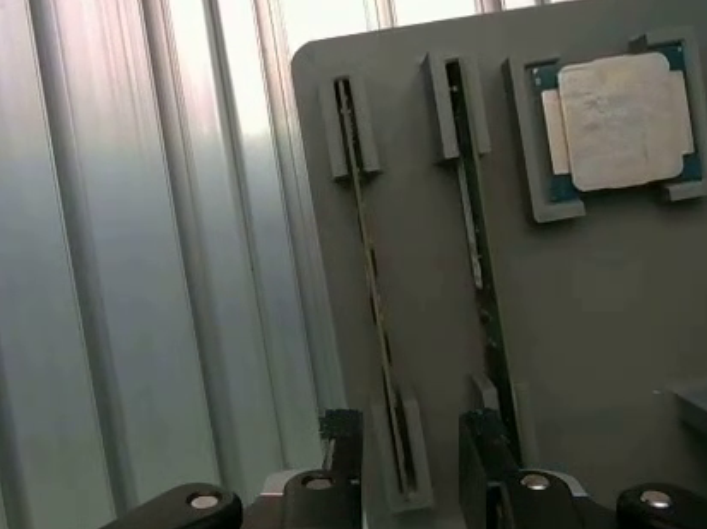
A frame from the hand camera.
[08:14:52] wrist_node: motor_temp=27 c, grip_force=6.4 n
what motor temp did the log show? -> 27 c
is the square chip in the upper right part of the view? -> yes, it is
Please report how much more distance separates the camera from the processor at [620, 120] than from pixel [682, 516]. A rough figure will do. Say it as you would aloud. -> twelve centimetres
For this image, determine the depth of pixel [173, 226]. A rough figure will do. Say it as you would aloud. -> twenty-four centimetres
Find the distance between the ram at [380, 302] and the processor at [620, 120]. A rough figure will do. Say it as you would aloud. -> ten centimetres
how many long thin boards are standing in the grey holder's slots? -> two of them
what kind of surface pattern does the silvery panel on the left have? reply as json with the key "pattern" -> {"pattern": "vertical ridges"}
